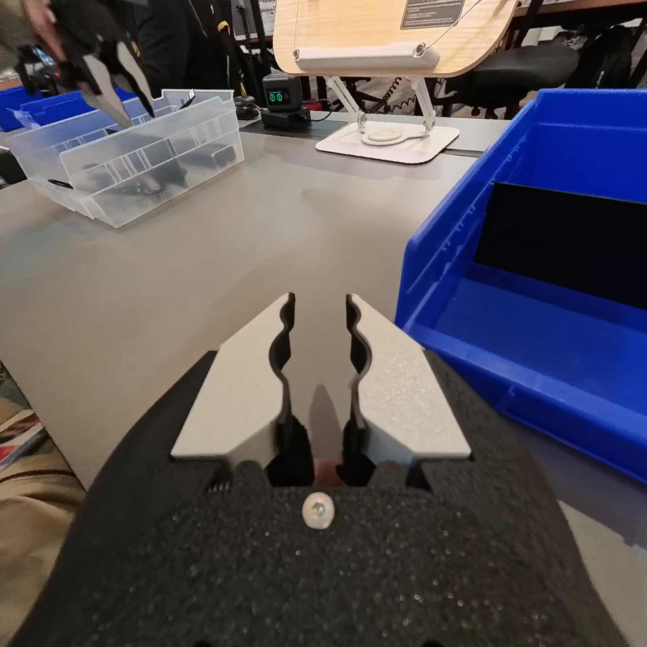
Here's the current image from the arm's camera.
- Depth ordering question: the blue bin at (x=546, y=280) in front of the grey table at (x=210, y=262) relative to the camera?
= Yes.
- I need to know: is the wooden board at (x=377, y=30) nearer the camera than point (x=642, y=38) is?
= Yes.
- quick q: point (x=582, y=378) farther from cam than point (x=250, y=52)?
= No.
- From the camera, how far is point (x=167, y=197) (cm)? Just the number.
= 43.8
